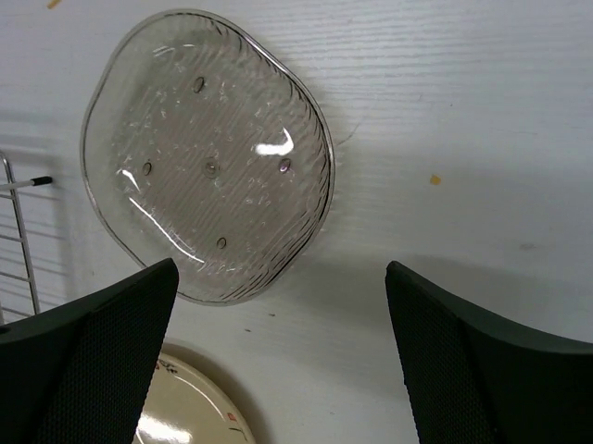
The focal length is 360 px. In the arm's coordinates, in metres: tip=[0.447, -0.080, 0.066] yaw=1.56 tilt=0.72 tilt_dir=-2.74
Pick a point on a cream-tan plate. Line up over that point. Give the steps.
Cream-tan plate: pixel (188, 411)
Where the gripper would land: (316, 237)
Error right in the picture ≈ -0.096 m
Error up in the picture ≈ -0.145 m
Picture right, in the arm's axes = (cos(yaw), sin(yaw)) = (cos(1.56), sin(1.56)) = (0.011, 1.000)
Picture up, in the arm's axes = (-sin(yaw), cos(yaw)) = (-1.000, 0.011)
Move = error right × picture right + error up × picture up = -0.096 × (0.011, 1.000) + (-0.145) × (-1.000, 0.011) = (0.144, -0.098) m
Target = tip + move = (0.447, -0.080) + (0.144, -0.098) = (0.591, -0.178) m
Distance to move = √(0.144² + (-0.098)²) = 0.174 m
Lined up to begin with (within 0.02 m)? 0.174 ≥ 0.02, so no
